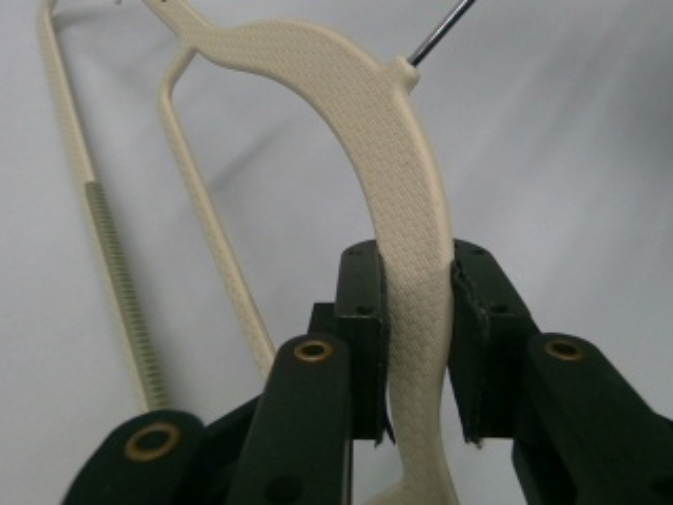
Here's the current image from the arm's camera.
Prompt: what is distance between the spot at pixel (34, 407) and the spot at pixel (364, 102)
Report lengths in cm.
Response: about 14.5 cm

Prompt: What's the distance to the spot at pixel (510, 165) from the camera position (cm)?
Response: about 20.4 cm

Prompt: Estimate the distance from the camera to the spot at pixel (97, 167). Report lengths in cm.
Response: about 20.0 cm

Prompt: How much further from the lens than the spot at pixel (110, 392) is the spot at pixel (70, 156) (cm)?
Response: about 4.7 cm

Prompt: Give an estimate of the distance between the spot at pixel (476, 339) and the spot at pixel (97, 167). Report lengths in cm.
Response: about 18.5 cm

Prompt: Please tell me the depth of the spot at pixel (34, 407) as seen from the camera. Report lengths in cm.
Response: about 15.3 cm

